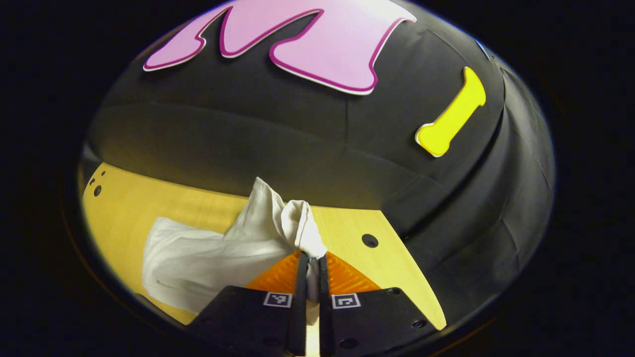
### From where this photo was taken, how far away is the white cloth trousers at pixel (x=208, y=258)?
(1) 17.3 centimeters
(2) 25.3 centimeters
(1)

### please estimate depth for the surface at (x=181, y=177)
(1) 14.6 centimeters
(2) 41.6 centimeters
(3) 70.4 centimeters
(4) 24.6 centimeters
(4)

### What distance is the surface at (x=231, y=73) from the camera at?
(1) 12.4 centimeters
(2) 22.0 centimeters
(1)

